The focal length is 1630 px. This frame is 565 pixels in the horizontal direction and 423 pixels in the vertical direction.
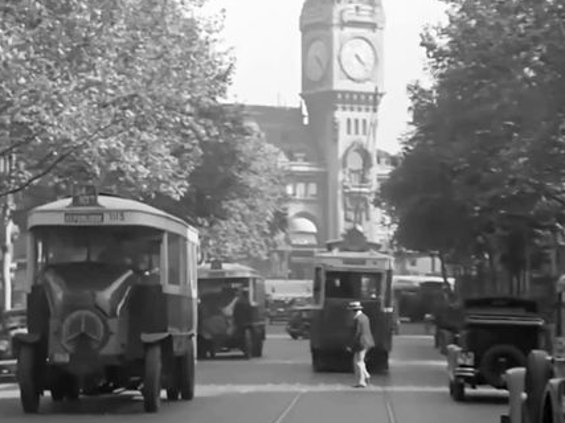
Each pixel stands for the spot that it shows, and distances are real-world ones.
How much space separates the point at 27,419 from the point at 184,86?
78.3 ft

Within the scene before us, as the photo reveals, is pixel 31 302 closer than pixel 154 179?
Yes

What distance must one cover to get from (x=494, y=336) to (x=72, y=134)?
1358 cm

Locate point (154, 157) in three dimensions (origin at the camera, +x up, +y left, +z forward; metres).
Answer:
(1.50, 3.60, 45.49)

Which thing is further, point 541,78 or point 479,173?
point 479,173

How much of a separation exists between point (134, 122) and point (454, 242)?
87.4ft

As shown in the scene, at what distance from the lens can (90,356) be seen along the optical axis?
84.3ft

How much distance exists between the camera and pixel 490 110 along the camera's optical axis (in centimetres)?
4299

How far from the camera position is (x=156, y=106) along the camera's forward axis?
44818 millimetres

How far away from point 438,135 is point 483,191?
2.26 metres

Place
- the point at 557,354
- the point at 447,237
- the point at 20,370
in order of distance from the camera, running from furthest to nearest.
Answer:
1. the point at 447,237
2. the point at 20,370
3. the point at 557,354

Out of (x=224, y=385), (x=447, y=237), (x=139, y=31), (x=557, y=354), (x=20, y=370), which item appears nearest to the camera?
(x=557, y=354)

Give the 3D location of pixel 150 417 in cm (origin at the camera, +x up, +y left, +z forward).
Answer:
(-325, 209, 2565)

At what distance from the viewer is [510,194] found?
48.7 metres

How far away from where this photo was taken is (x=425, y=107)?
55.1 meters

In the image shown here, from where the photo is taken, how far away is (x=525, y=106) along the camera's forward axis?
133 ft

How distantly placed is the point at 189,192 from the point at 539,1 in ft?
86.3

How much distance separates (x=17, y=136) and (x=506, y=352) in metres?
16.7

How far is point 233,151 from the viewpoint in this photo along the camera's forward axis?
6518 centimetres

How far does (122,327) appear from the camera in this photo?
26016 mm

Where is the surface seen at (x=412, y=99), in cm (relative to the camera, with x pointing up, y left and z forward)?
(393, -455, 5741)

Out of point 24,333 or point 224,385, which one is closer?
point 24,333

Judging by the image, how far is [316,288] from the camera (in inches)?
1687
